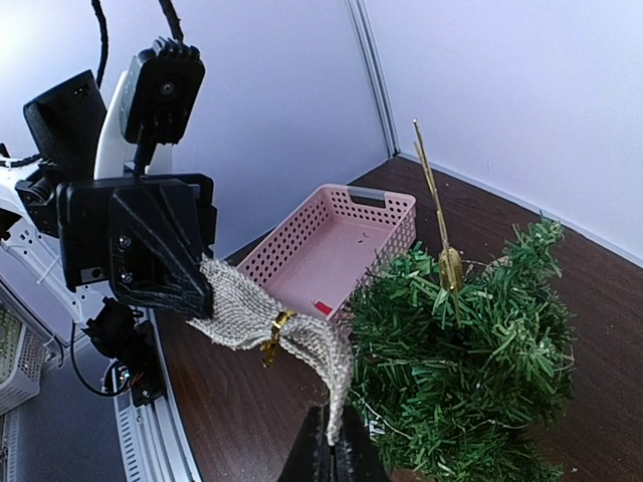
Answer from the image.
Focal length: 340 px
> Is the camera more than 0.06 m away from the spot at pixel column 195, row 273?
Yes
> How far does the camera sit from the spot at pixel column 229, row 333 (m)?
0.134 m
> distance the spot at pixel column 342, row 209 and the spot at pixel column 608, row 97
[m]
0.526 m
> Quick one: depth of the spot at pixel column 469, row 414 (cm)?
15.2 cm
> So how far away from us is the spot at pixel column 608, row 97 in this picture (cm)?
35.1 cm
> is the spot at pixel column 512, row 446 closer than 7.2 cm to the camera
No
